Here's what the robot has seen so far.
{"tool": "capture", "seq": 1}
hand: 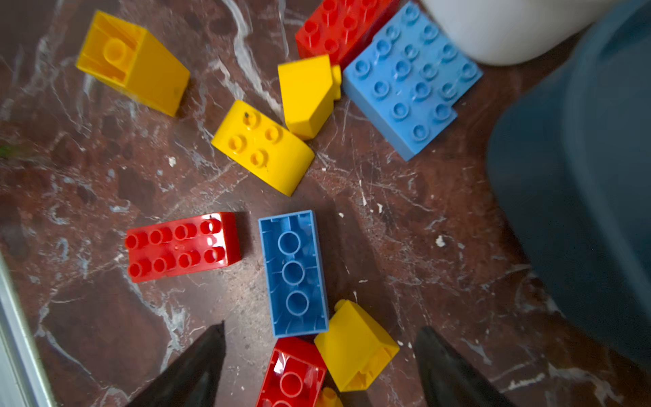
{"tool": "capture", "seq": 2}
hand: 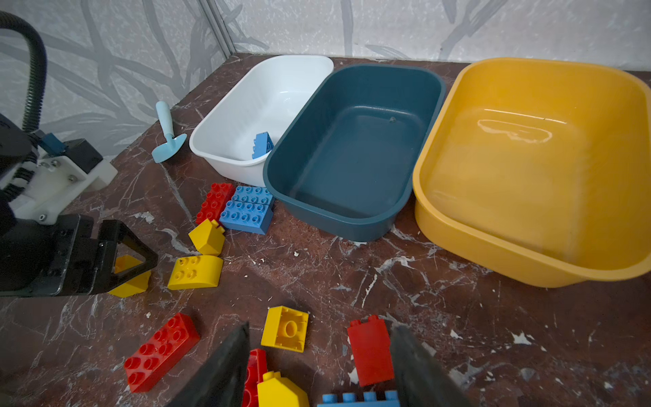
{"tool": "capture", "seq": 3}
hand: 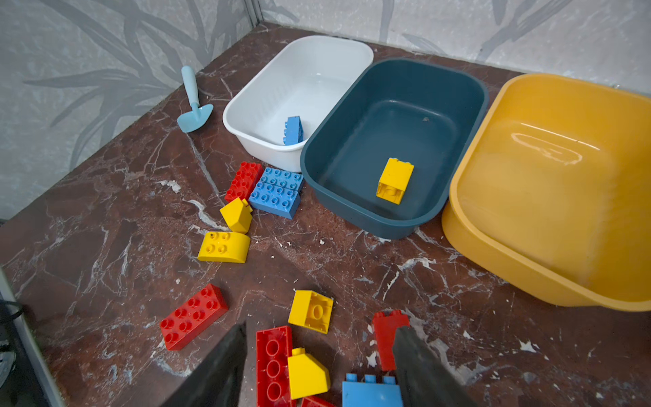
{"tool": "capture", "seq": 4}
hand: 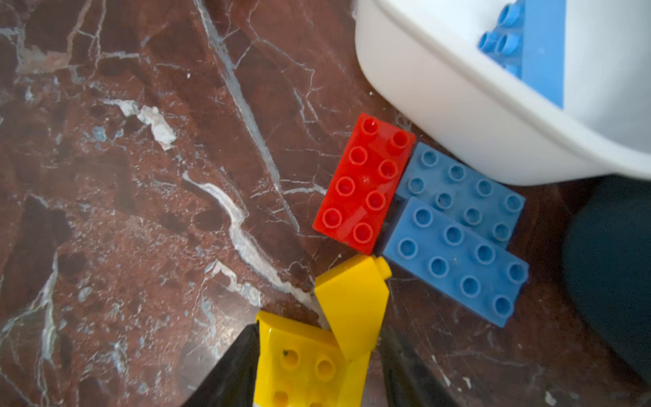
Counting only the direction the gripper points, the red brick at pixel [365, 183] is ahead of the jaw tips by 2 inches.
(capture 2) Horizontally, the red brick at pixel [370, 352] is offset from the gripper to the right.
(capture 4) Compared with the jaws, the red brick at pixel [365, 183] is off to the right.
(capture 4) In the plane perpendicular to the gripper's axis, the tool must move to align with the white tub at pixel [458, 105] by 3 inches right and 3 inches up.
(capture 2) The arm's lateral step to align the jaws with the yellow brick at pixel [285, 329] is 1 inch left.
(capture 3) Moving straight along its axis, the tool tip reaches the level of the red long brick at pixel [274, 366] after 3 inches.
